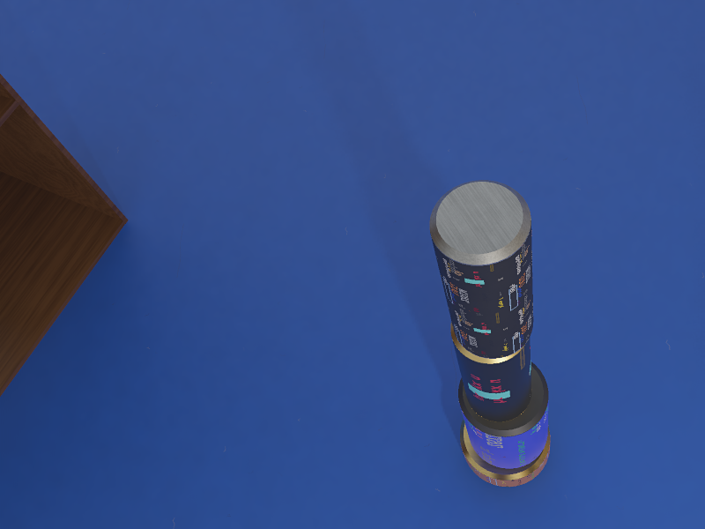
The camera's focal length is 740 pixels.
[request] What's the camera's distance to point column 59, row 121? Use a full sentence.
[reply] From where the picture was taken, point column 59, row 121 is about 111.4 cm away.
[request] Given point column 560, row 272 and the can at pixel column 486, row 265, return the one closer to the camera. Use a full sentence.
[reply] Of point column 560, row 272 and the can at pixel column 486, row 265, nearest the camera position is the can at pixel column 486, row 265.
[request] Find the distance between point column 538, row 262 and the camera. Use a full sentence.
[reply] Looking through the camera, point column 538, row 262 is about 82.7 cm away.
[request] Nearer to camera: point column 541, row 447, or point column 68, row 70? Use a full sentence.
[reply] Looking at point column 541, row 447 and point column 68, row 70, what sits nearer the lens is point column 541, row 447.
